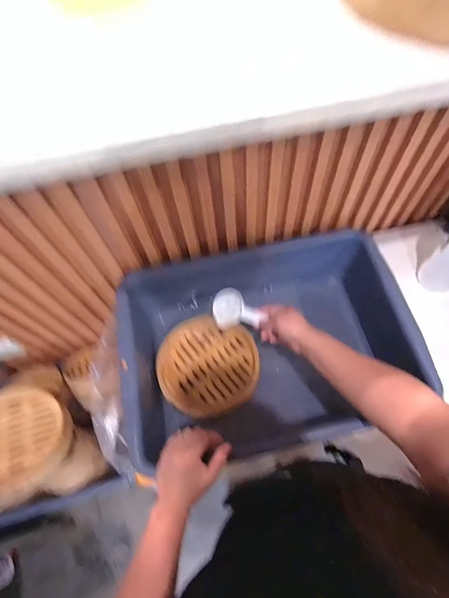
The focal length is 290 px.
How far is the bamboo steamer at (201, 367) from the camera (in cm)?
61.6
